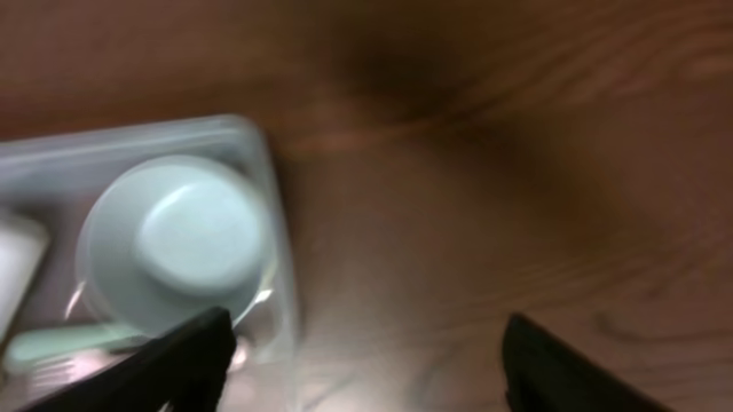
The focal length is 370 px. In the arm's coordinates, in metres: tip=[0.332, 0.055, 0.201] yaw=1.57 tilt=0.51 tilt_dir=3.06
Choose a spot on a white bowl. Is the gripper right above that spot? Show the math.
White bowl: pixel (174, 246)
Spot straight below the gripper: (352, 267)
Gap right in the picture ≈ -0.135 m
Gap up in the picture ≈ 0.017 m
Picture right, in the arm's axes = (cos(yaw), sin(yaw)) = (cos(1.57), sin(1.57)) = (0.001, 1.000)
Picture up, in the arm's axes = (-sin(yaw), cos(yaw)) = (-1.000, 0.001)
Move = gap right × picture right + gap up × picture up = -0.135 × (0.001, 1.000) + 0.017 × (-1.000, 0.001) = (-0.017, -0.135) m
Target = tip + move = (0.332, 0.055) + (-0.017, -0.135) = (0.315, -0.080) m
Length of the move = √((-0.017)² + (-0.135)²) = 0.136 m
Lined up (within 0.02 m)? 0.136 ≥ 0.02, so no
